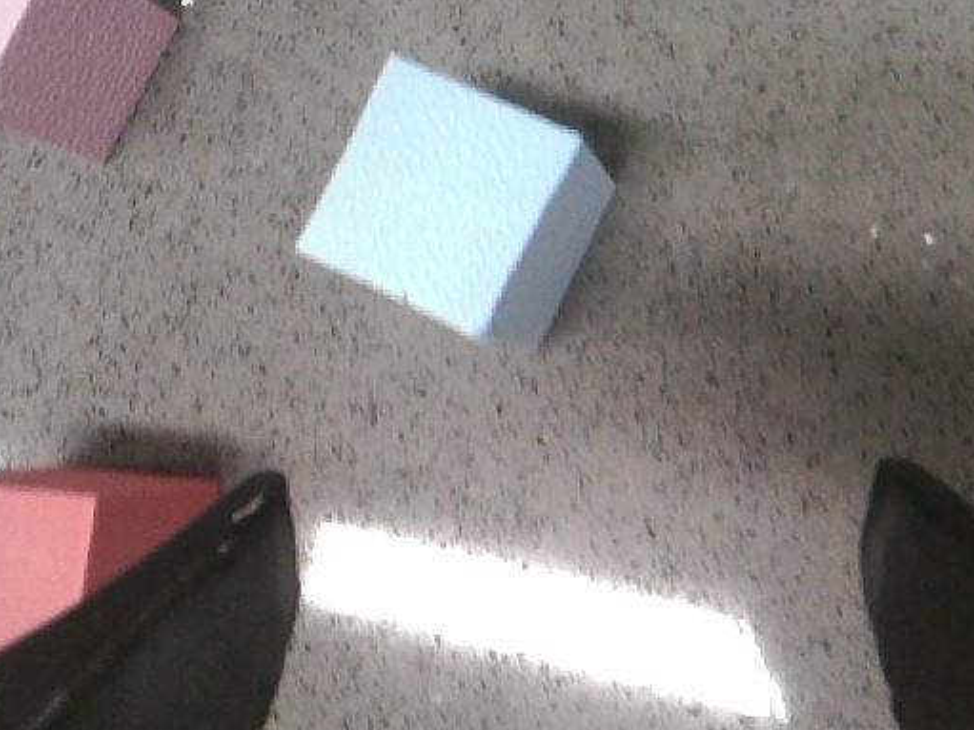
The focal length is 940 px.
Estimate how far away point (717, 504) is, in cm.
28.2
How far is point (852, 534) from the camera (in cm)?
27.4
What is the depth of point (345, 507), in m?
0.30
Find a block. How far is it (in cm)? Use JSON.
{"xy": [464, 202], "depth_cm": 24.2}
